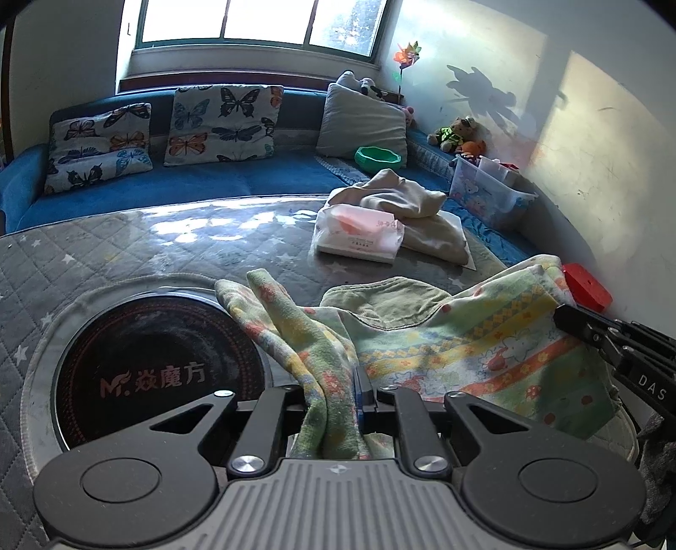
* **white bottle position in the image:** No white bottle in view
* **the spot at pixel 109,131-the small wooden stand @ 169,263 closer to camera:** Not found
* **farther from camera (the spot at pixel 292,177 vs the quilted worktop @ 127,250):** The spot at pixel 292,177
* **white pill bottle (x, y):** White pill bottle not visible
